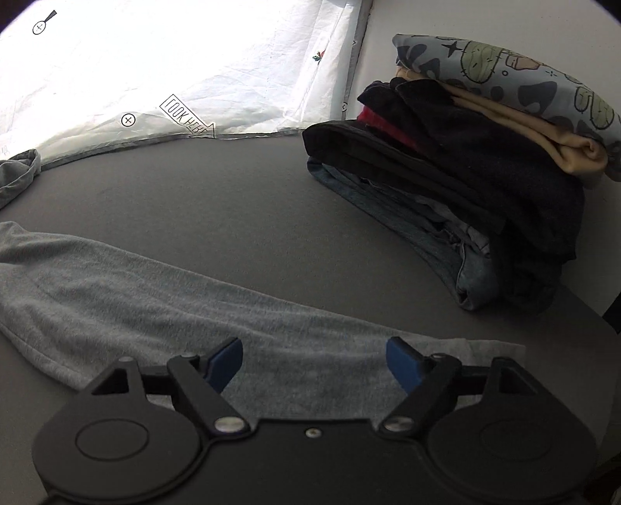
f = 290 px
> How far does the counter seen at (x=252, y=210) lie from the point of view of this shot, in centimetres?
Around 32.4 centimetres.
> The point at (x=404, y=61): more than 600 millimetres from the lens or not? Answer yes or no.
No.
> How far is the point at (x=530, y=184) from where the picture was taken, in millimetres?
The camera is 173 millimetres from the point at (x=530, y=184).
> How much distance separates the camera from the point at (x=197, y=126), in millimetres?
Maybe 502 millimetres.
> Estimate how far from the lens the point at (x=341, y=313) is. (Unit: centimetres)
Looks like 22.7 centimetres.
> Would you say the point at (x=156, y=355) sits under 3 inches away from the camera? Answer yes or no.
No.
